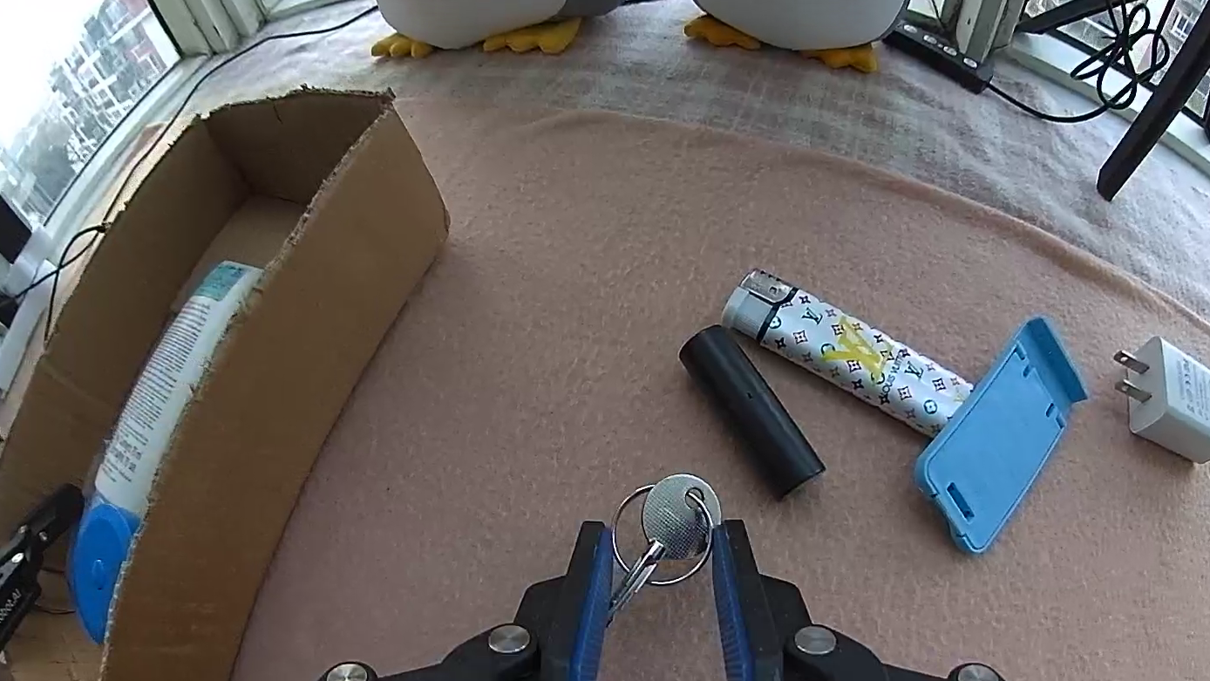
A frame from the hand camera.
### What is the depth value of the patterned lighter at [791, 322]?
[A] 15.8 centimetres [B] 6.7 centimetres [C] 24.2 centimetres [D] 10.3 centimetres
A

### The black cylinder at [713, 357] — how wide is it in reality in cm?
1.5 centimetres

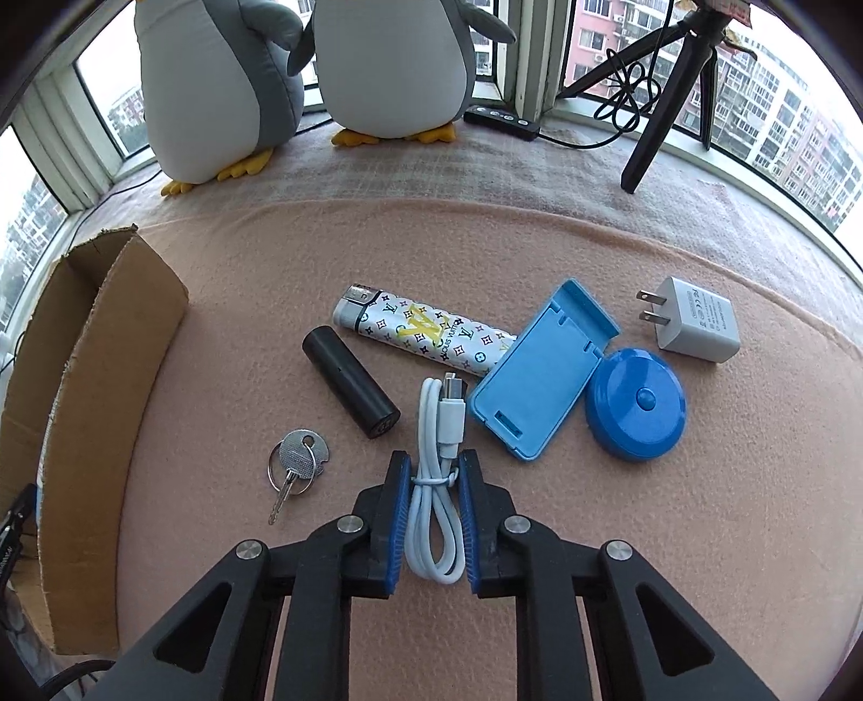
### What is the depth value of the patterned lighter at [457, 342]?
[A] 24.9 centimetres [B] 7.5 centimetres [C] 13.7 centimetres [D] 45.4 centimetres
C

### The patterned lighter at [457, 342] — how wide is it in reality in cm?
2.2 centimetres

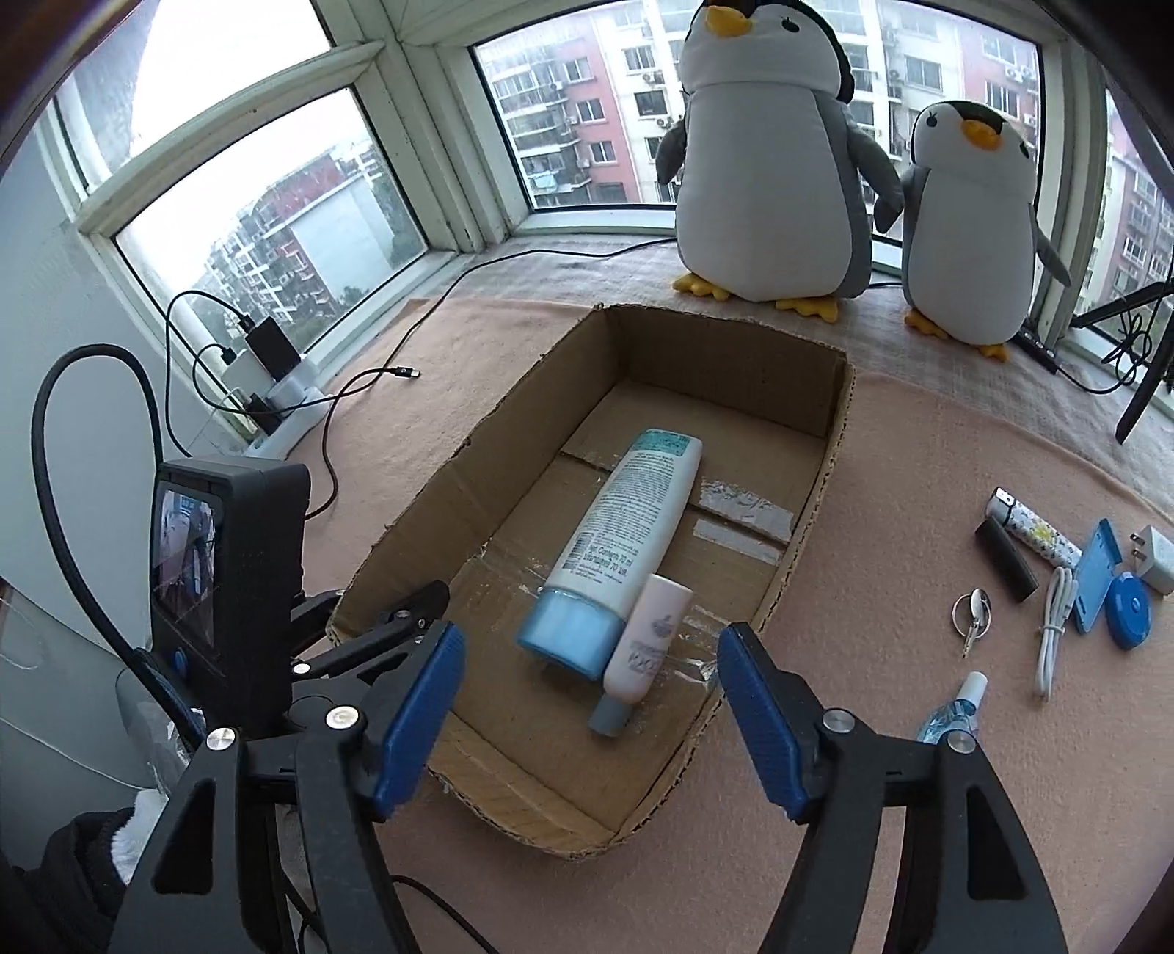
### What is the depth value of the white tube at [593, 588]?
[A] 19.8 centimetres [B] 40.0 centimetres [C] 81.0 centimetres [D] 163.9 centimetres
A

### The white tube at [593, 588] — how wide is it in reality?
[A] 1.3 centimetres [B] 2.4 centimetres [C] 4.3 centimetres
C

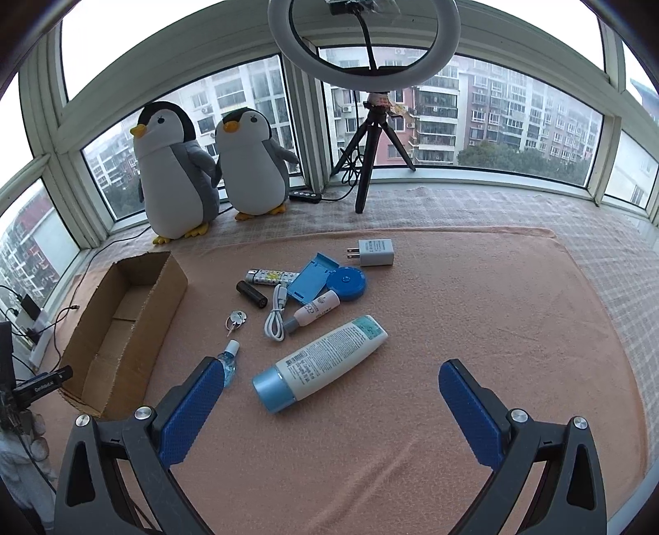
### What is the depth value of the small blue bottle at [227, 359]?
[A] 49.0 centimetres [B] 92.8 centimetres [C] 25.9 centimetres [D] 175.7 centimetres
C

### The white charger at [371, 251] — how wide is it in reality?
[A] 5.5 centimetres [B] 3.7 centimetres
B

